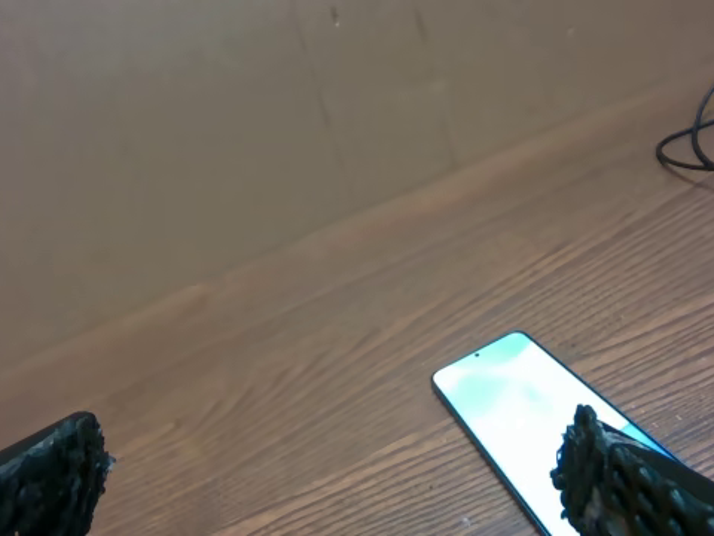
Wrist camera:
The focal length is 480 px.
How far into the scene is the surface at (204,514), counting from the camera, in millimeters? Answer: Around 304 mm
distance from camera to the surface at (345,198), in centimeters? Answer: Around 63.1 cm
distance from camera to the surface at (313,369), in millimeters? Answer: Around 392 mm
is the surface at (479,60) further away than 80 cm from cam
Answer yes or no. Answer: No
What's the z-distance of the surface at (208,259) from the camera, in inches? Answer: Around 23.9 in
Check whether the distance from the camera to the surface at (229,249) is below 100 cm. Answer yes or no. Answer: Yes
